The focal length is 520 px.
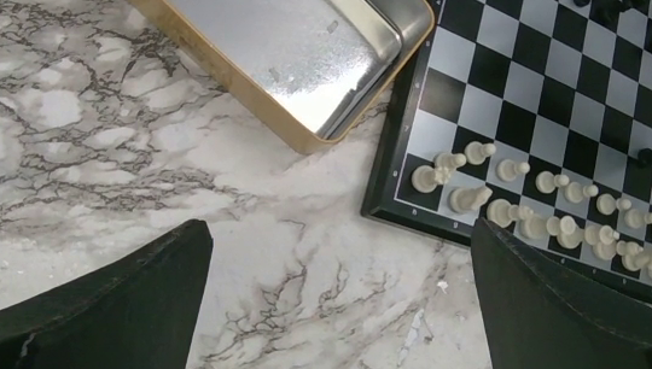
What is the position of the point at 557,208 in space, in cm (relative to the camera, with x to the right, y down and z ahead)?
(17.2, 1.7, 37.6)

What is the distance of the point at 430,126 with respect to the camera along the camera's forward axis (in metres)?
0.349

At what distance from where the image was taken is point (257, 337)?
320 millimetres

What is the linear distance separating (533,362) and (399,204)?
24.2 cm

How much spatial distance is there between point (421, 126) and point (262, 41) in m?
0.118

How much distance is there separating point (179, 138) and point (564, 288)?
0.263 metres

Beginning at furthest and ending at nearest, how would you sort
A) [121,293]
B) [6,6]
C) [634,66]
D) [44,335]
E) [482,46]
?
[634,66] → [482,46] → [6,6] → [121,293] → [44,335]

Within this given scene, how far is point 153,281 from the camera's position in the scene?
11.1 cm

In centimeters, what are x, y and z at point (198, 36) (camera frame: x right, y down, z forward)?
(-6.6, -7.7, 27.4)

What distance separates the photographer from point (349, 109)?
34.7cm

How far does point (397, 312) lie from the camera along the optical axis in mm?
349

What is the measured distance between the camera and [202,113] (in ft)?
1.051

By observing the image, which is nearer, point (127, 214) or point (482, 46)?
point (127, 214)

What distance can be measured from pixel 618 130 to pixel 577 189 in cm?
7.0

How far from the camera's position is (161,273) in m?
0.115

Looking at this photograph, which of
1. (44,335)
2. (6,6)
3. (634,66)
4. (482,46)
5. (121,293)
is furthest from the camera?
(634,66)

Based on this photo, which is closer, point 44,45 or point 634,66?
point 44,45

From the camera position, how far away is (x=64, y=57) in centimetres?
30.0

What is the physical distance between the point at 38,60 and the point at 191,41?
8.5cm

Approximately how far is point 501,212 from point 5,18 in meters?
0.322

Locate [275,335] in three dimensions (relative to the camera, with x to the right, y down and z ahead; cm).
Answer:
(-3.0, 9.2, 32.4)

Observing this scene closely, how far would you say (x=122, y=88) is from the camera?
12.13 inches

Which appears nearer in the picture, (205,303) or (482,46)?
(205,303)
